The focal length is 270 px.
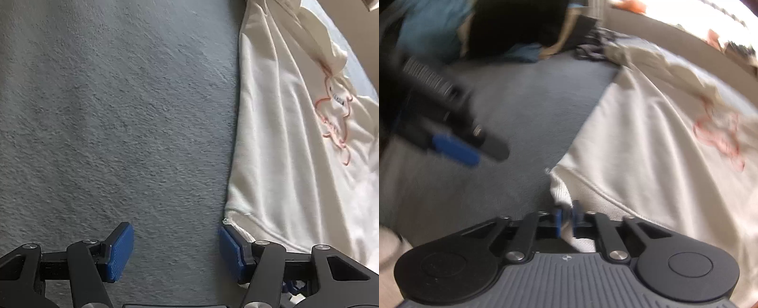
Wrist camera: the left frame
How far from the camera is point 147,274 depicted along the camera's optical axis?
0.528 ft

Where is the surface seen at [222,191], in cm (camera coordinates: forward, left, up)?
(21.8, -2.7, -3.0)

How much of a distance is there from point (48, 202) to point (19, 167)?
0.03 meters

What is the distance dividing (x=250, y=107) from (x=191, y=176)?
9.8cm

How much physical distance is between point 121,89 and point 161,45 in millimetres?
66

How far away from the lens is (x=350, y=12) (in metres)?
1.20

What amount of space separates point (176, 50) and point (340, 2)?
1483mm

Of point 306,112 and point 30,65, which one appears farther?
point 306,112

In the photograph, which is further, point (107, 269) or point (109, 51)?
point (109, 51)

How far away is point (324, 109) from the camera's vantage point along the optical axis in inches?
15.65

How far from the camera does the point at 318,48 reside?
0.39 m

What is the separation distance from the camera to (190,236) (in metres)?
0.19

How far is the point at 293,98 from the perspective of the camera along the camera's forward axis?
0.30 m

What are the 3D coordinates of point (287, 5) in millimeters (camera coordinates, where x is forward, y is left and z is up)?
(355, -149, 223)

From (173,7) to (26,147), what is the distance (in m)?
0.20

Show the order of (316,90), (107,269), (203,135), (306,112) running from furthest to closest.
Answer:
1. (316,90)
2. (306,112)
3. (203,135)
4. (107,269)

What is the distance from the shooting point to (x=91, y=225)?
0.15 m

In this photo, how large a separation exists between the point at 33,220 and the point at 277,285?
0.406 ft

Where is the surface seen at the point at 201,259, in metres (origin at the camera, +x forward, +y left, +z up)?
(0.188, -0.009, -0.075)

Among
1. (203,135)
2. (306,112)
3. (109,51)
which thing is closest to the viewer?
(109,51)

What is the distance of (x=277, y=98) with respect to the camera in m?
0.28

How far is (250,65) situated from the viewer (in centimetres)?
28.3

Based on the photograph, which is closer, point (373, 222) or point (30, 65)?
point (30, 65)
